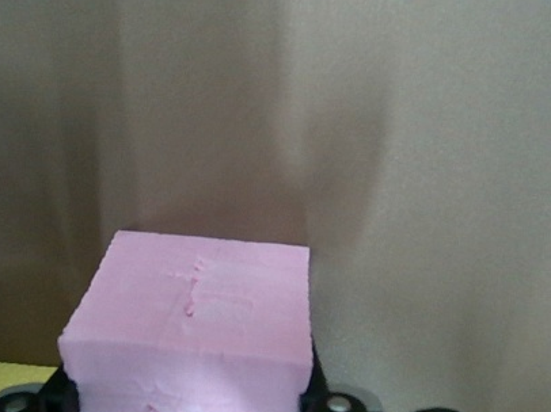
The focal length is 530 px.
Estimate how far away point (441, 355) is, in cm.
18.2
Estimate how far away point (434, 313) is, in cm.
17.7
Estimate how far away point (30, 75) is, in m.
0.157
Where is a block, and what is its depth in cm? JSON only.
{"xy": [187, 348], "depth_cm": 11.9}
